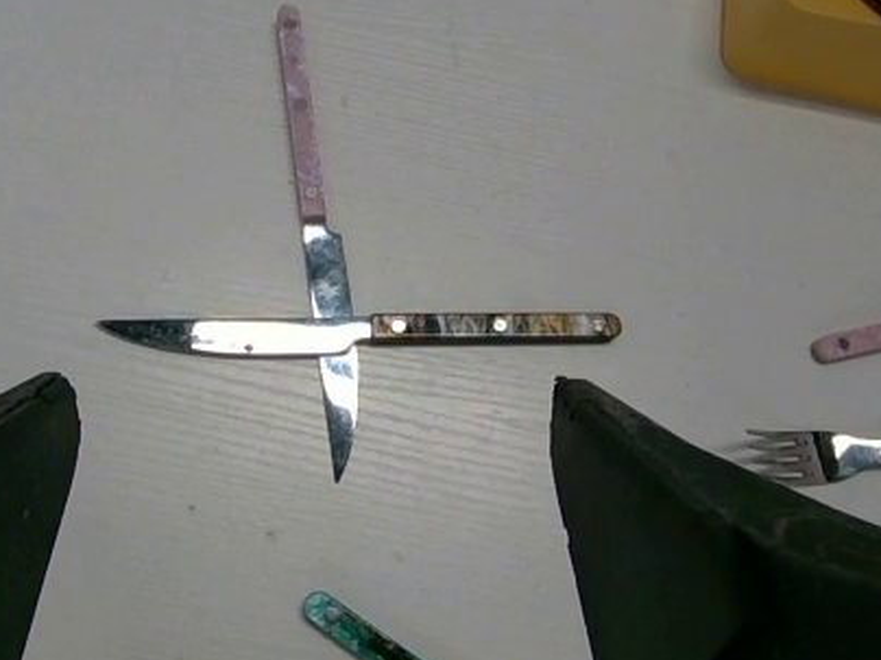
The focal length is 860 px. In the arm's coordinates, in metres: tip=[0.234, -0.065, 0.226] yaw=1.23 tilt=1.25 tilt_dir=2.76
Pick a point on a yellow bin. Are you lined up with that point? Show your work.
Yellow bin: at (849, 64)
Spot straight below the gripper: (264, 529)
Error right in the picture ~ 0.279 m
Error up in the picture ~ 0.224 m
Picture right, in the arm's axes = (cos(yaw), sin(yaw)) = (cos(1.23), sin(1.23)) = (0.334, 0.942)
Picture up, in the arm's axes = (-sin(yaw), cos(yaw)) = (-0.942, 0.334)
Move = error right * picture right + error up * picture up = 0.279 * (0.334, 0.942) + 0.224 * (-0.942, 0.334) = (-0.118, 0.338) m
Target = tip + move = (0.234, -0.065) + (-0.118, 0.338) = (0.116, 0.273) m
Length of the move = sqrt((-0.118)**2 + 0.338**2) = 0.358 m
Lined up (within 0.02 m)? 0.358 >= 0.02, so no
